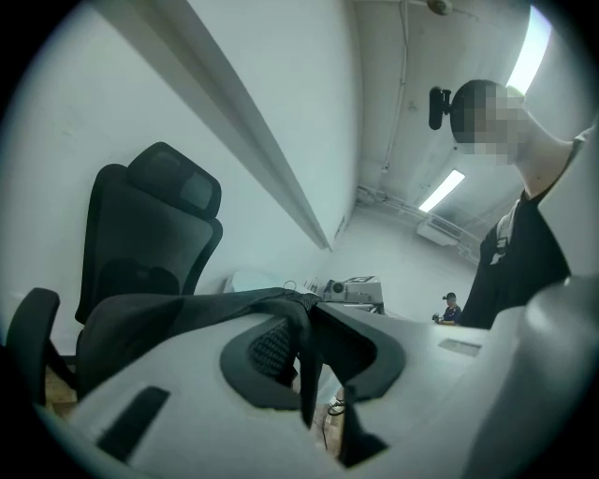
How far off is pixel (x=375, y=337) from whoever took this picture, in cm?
5.8

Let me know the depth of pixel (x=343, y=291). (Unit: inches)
9.5

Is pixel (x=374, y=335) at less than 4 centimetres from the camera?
No.

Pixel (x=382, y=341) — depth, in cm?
5.5

